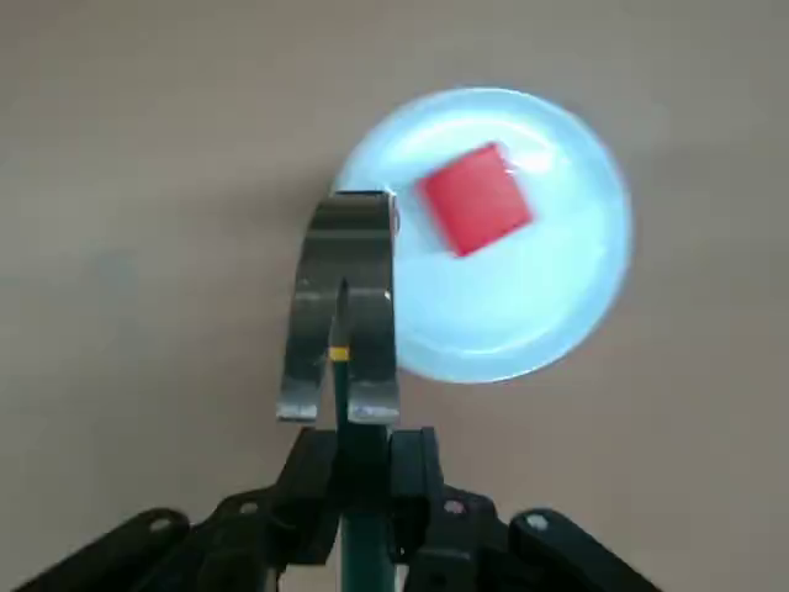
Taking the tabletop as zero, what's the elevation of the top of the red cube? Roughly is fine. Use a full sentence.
The top of the red cube is 4 cm above the tabletop.
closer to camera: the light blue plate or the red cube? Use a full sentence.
In the comparison between the light blue plate and the red cube, the closer to the camera is the red cube.
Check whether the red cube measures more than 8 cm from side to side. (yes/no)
No
